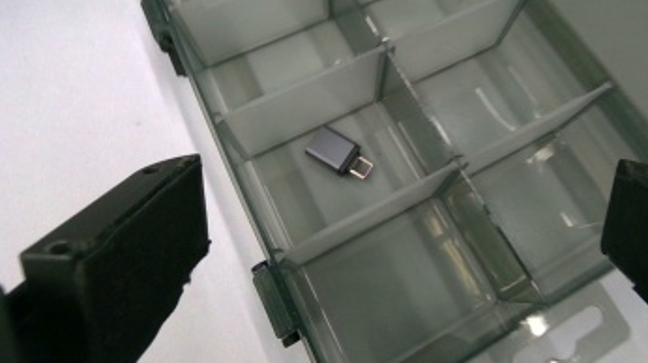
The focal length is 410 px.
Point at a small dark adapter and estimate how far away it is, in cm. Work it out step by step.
Position in the image: (334, 150)
Opposite edges: (313, 137), (369, 173)
Span in the image = √((369 − 313)² + (173 − 137)²) = 67 px
True span ≈ 2.8 cm
Distance = focal length × true span / span in the image = 410 × 2.8 / 67 = 17.1 cm
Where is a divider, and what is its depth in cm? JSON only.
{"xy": [431, 49], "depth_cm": 16.3}
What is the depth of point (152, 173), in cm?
7.7
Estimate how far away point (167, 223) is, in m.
0.071
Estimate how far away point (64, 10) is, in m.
0.195
